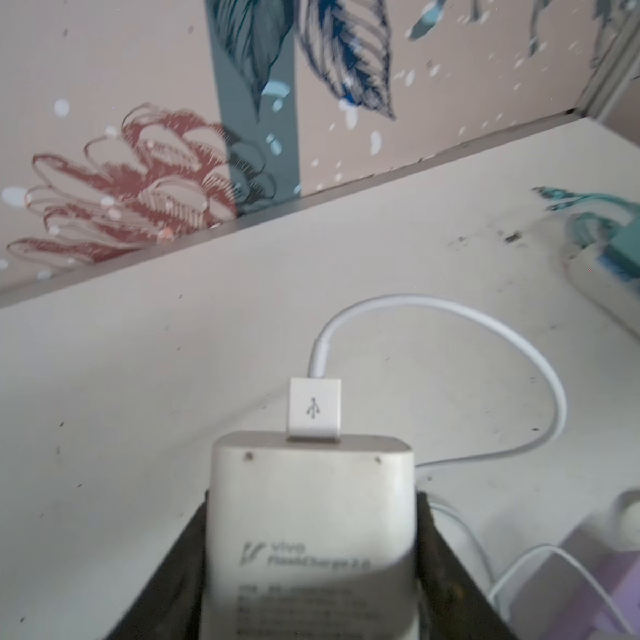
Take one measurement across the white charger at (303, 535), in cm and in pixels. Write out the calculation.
Physical span: about 4.4 cm
Edges: (206, 535), (415, 535)
Apparent span = 415 - 206 = 209 px
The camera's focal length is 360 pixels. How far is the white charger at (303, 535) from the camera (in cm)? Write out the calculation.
Distance = focal length * physical span / apparent span = 360 * 4.4 / 209 = 7.6 cm
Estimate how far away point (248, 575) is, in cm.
7.2
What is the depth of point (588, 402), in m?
0.303
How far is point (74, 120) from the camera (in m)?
0.295
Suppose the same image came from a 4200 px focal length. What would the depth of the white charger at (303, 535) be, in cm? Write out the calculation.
Distance = focal length * physical span / apparent span = 4200 * 4.4 / 209 = 88.4 cm
